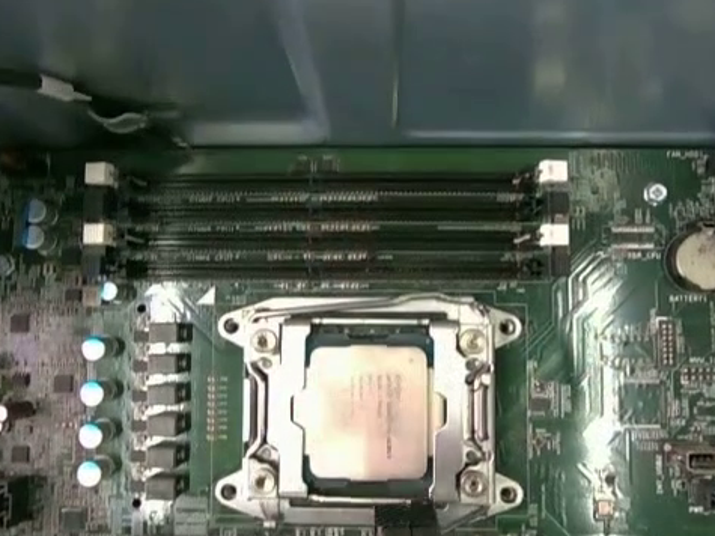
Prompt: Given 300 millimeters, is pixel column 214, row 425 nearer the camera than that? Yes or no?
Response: yes

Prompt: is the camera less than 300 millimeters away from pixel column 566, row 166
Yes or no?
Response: yes

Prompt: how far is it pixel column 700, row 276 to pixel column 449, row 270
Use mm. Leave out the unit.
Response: 84

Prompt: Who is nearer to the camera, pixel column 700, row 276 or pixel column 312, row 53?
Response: pixel column 312, row 53

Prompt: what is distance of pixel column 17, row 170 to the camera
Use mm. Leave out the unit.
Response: 215

